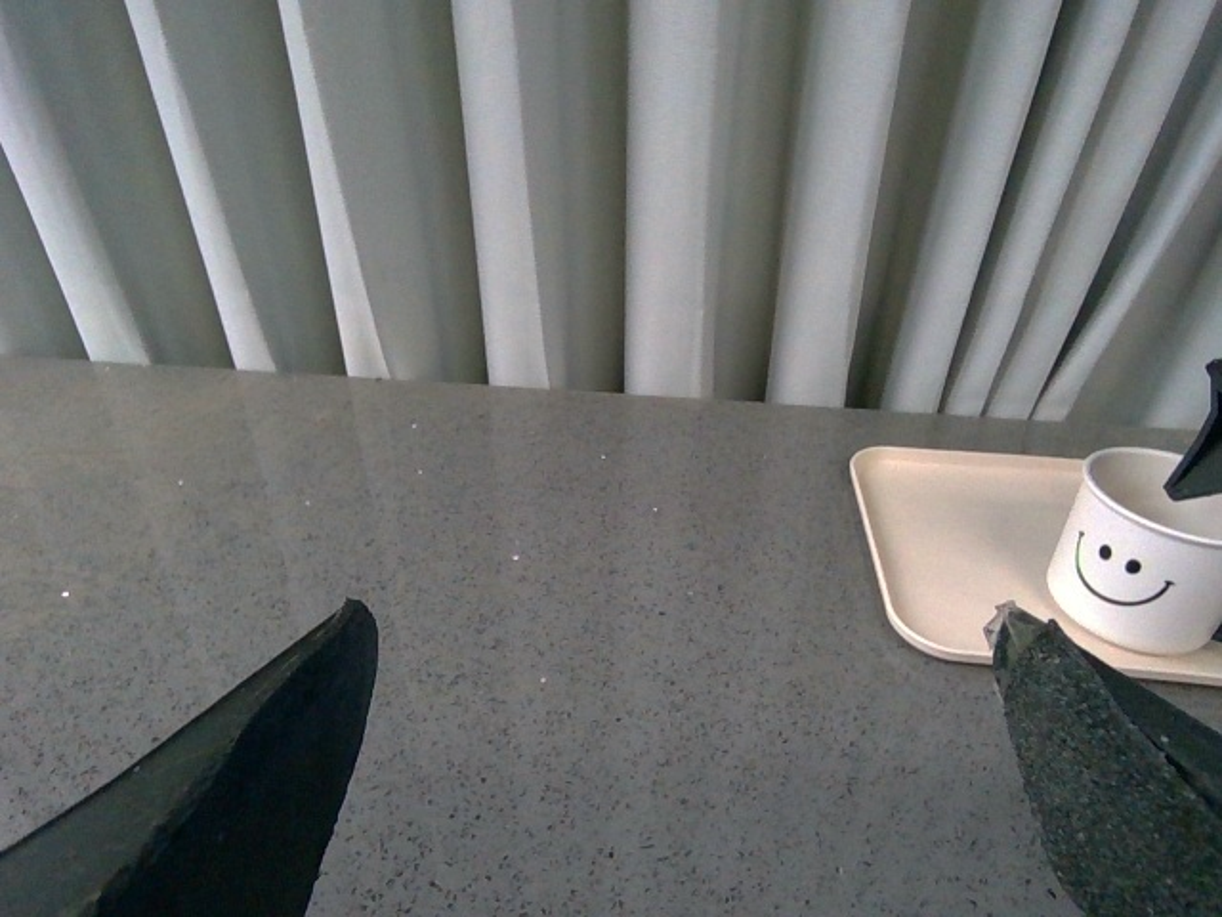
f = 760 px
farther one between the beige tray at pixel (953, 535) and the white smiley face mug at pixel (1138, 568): The beige tray
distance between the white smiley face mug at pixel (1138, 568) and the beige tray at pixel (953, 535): 128 millimetres
